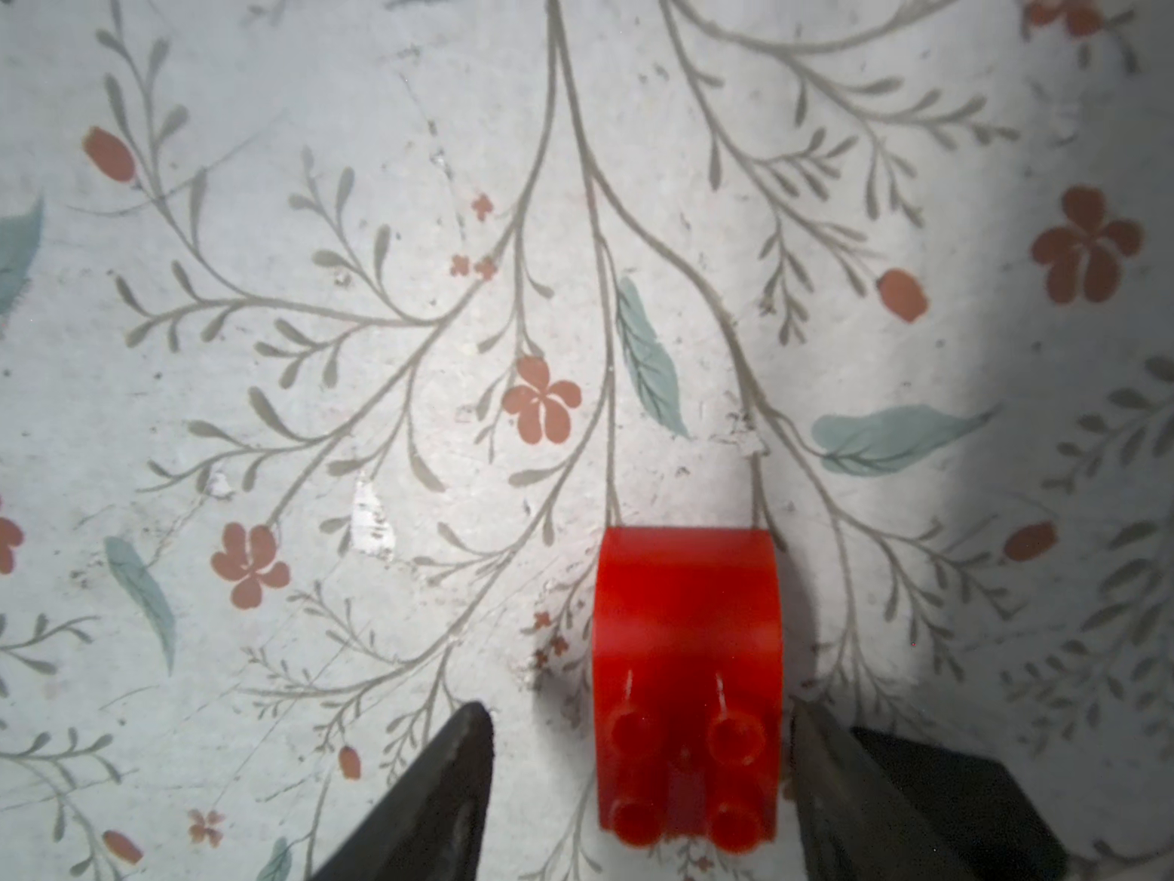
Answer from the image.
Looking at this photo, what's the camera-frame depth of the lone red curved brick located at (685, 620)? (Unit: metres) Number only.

0.084

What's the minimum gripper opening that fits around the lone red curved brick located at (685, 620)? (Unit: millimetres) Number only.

31

